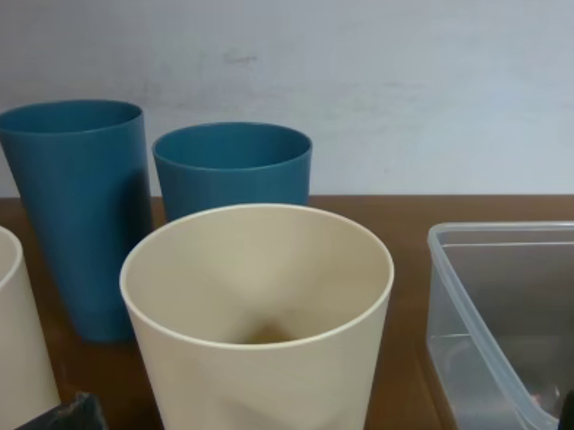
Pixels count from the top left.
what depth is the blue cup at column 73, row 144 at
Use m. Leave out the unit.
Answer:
0.279
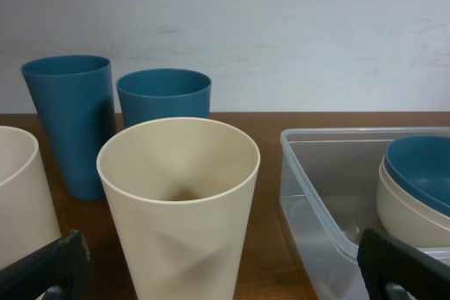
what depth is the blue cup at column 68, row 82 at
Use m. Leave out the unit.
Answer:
0.280
